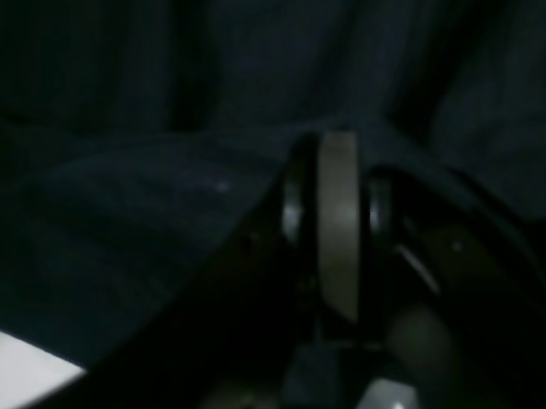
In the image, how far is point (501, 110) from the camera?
167 millimetres

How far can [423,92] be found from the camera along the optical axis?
0.575ft

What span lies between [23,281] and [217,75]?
5.17 inches

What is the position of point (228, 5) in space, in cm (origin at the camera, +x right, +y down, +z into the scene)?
(-1.7, -7.8, 19.9)

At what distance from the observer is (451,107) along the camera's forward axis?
0.175m

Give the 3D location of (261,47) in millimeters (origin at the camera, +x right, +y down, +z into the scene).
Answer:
(-4, -62, 197)

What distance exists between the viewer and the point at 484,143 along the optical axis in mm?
169

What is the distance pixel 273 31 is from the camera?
0.639 feet

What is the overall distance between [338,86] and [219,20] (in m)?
0.055

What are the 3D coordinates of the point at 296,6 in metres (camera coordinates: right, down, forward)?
(0.010, -0.075, 0.190)

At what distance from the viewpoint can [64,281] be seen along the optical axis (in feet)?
0.793

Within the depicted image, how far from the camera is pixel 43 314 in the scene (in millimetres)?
248

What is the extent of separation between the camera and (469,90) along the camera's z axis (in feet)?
0.563

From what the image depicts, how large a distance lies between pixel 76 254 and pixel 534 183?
19.3 cm

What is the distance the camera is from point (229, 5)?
19.9 cm

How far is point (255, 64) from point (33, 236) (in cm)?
12.9
